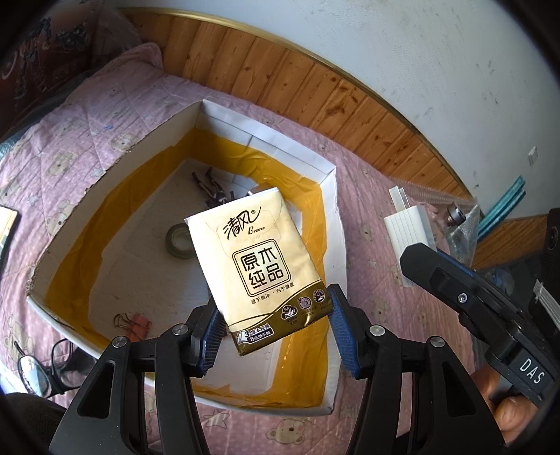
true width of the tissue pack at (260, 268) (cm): 5
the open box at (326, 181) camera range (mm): 316
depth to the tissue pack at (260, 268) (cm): 10
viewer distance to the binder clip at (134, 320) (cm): 17
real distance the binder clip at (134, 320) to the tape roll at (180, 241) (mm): 118
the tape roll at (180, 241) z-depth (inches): 10
